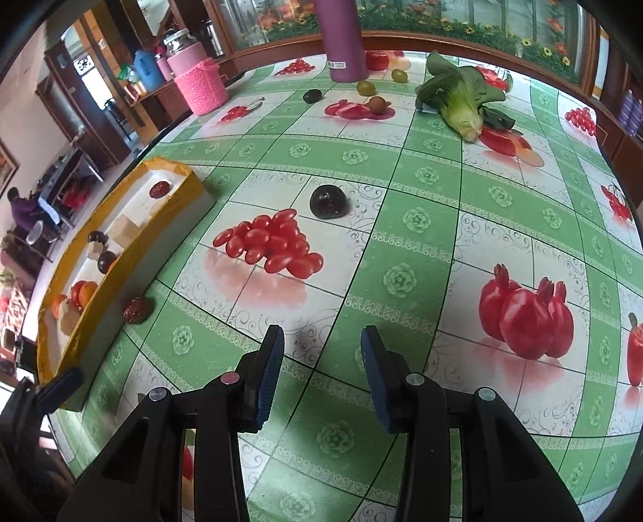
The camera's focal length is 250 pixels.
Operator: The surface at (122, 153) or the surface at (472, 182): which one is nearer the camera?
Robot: The surface at (472, 182).
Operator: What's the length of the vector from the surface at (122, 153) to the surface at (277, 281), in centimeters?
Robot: 404.1 centimeters.
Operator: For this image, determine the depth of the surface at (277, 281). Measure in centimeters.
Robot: 16.1 centimeters.
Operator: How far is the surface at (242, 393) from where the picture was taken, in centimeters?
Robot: 7.1 centimeters.
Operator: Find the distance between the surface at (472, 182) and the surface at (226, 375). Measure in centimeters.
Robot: 21.8 centimeters.
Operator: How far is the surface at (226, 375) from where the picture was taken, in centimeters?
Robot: 7.6 centimeters.
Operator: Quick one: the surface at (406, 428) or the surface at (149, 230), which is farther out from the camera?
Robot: The surface at (149, 230).
